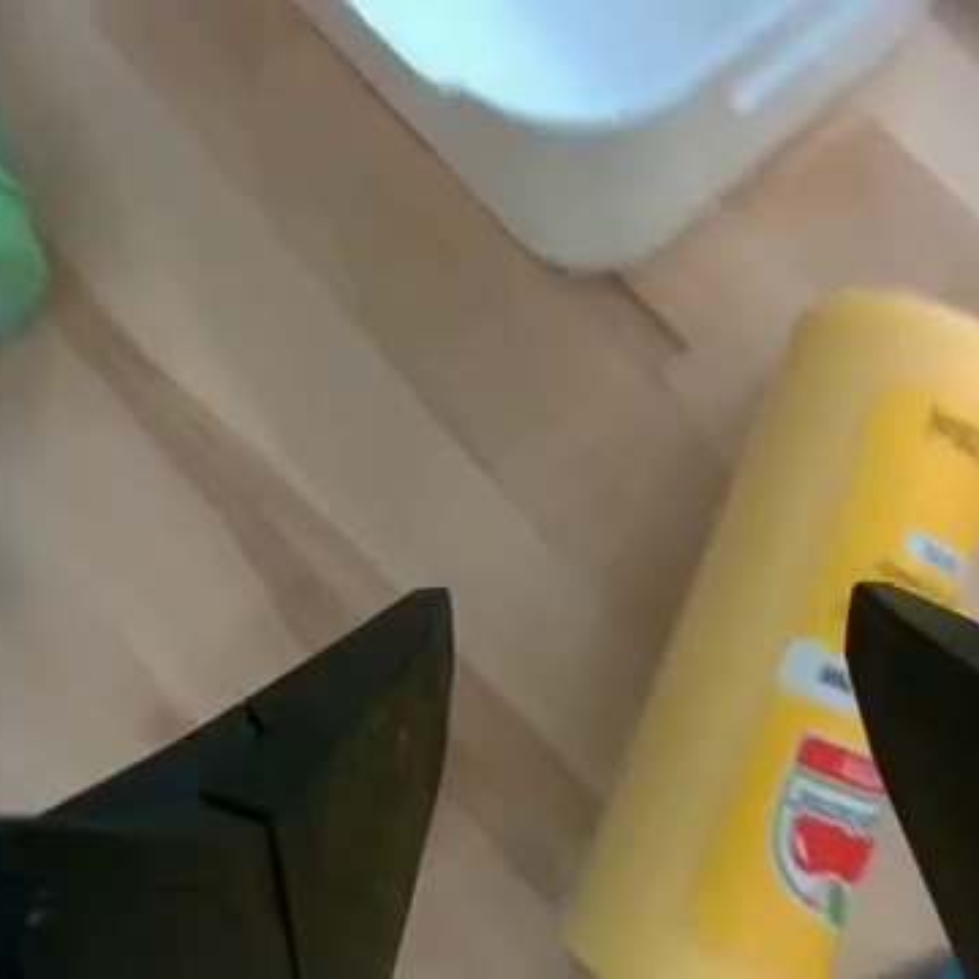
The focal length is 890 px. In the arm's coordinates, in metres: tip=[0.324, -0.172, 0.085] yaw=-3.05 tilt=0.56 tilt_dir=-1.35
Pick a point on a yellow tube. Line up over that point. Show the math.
Yellow tube: pixel (713, 887)
Spot straight below the gripper: (670, 654)
Error right in the picture ≈ 0.007 m
Error up in the picture ≈ -0.044 m
Picture right, in the arm's axes = (cos(yaw), sin(yaw)) = (cos(-3.05), sin(-3.05)) = (-0.996, -0.091)
Picture up, in the arm's axes = (-sin(yaw), cos(yaw)) = (0.091, -0.996)
Move = error right · picture right + error up · picture up = 0.007 · (-0.996, -0.091) + (-0.044) · (0.091, -0.996) = (-0.011, 0.043) m
New position = tip + move = (0.324, -0.172) + (-0.011, 0.043) = (0.313, -0.129) m
Distance to move = √((-0.011)² + 0.043²) = 0.044 m
Lined up already (within 0.02 m)? 0.044 ≥ 0.02, so no
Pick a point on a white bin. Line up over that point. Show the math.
White bin: pixel (654, 123)
Spot straight below the gripper: (670, 654)
Error right in the picture ≈ -0.002 m
Error up in the picture ≈ 0.097 m
Picture right, in the arm's axes = (cos(yaw), sin(yaw)) = (cos(-3.05), sin(-3.05)) = (-0.996, -0.091)
Picture up, in the arm's axes = (-sin(yaw), cos(yaw)) = (0.091, -0.996)
Move = error right · picture right + error up · picture up = -0.002 · (-0.996, -0.091) + 0.097 · (0.091, -0.996) = (0.011, -0.096) m
New position = tip + move = (0.324, -0.172) + (0.011, -0.096) = (0.335, -0.268) m
Distance to move = √(0.011² + (-0.096)²) = 0.097 m
Lined up already (within 0.02 m)? 0.097 ≥ 0.02, so no
